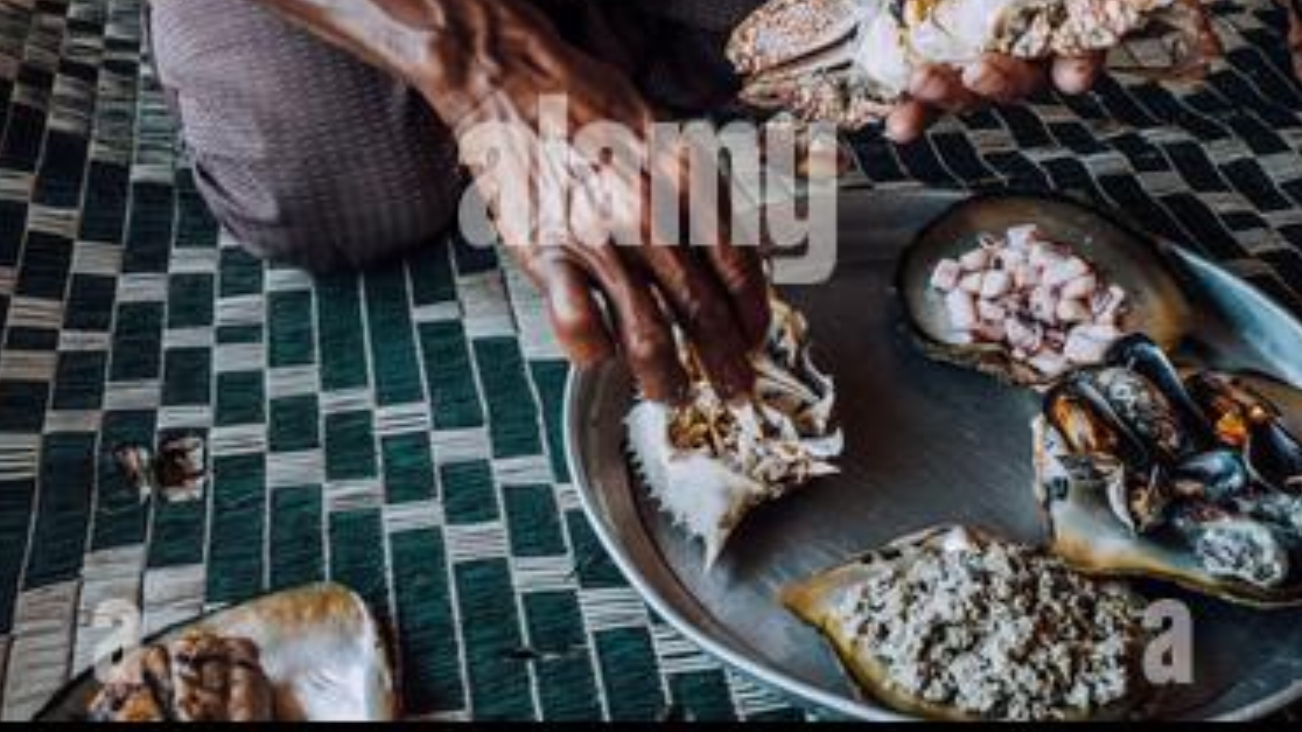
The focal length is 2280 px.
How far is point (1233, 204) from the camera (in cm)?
137.9
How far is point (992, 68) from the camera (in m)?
1.099
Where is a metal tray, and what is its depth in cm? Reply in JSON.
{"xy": [957, 478], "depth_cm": 108.5}
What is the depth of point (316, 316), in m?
1.237
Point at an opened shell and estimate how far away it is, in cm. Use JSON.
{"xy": [292, 656], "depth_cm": 99.8}
